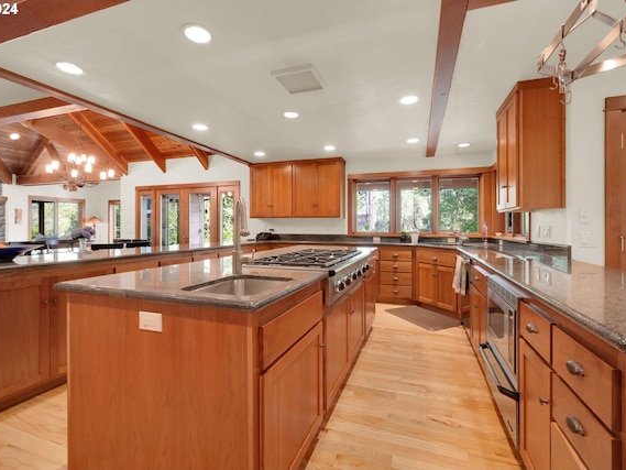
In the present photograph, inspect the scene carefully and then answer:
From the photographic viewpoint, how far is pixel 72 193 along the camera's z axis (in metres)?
9.50

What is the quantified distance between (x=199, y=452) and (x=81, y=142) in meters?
7.41

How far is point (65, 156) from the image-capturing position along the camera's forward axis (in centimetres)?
786

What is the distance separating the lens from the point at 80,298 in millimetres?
1302

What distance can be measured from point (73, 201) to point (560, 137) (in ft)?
39.6

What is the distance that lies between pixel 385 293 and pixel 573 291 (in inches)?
137

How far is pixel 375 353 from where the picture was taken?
9.12 ft

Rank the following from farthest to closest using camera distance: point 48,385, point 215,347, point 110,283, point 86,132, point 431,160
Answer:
point 86,132
point 431,160
point 48,385
point 110,283
point 215,347

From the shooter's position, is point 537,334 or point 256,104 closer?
point 537,334

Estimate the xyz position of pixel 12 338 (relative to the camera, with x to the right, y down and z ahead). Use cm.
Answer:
(-191, 66, 196)

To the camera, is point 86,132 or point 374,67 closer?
point 374,67

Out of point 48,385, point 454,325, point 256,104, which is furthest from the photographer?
point 454,325

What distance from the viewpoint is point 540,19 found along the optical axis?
1.64 m

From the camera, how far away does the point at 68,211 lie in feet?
31.8

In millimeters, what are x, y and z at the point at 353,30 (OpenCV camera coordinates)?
(249, -1234, 1794)

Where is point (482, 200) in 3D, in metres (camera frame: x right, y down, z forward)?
(2.68, -0.54, 4.63)

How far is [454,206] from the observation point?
16.2 feet

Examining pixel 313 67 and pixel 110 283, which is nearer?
pixel 110 283

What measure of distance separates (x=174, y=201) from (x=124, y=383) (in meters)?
5.88

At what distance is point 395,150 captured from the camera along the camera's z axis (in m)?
4.58

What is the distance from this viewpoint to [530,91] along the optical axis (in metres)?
2.29

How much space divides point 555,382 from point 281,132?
3.56m

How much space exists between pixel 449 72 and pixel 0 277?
3312 millimetres
